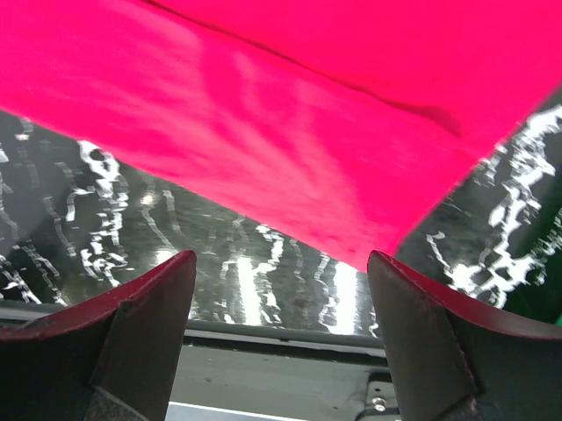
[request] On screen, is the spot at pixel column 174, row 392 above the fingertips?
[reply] No.
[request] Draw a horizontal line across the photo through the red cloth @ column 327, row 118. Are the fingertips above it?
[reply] No.
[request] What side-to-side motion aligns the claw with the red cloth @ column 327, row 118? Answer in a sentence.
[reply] It's 3.0cm to the right.
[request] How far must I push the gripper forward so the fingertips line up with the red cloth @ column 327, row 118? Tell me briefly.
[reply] Approx. 10.9cm.
